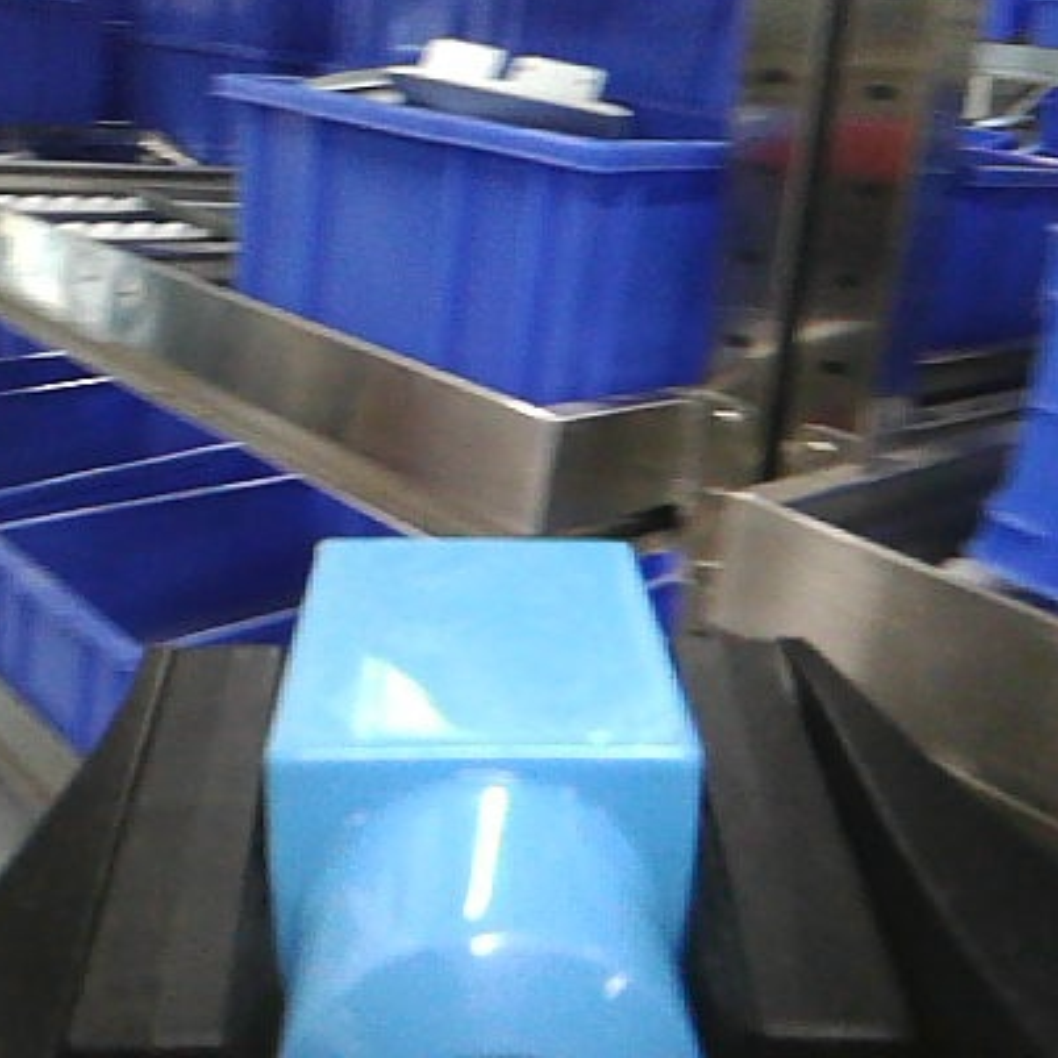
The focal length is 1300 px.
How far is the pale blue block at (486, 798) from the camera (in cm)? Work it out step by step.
Actual size ≈ 3.1 cm
Opposite edges: (267, 798), (701, 798)
Size in pixels = 701 - 267 = 434 px
Distance from the camera = focal length × actual size / size in pixels = 1300 × 3.1 / 434 = 9.3 cm
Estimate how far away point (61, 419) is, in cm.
210.5
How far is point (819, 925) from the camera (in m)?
0.084
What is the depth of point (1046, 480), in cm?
61.5
